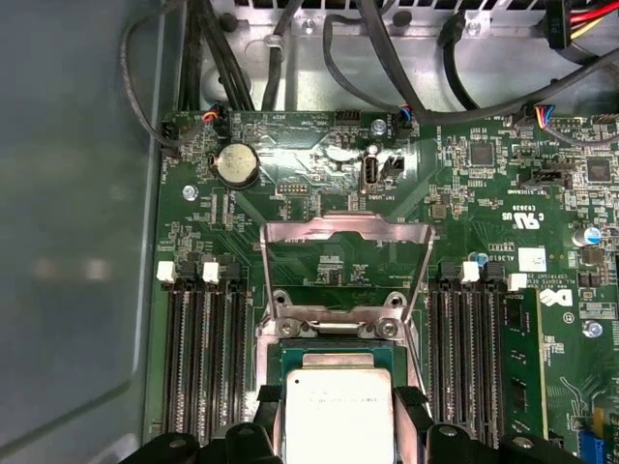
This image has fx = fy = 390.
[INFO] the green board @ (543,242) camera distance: 18.5 cm
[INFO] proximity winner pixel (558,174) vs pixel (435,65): pixel (558,174)
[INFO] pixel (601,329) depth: 17.7 cm
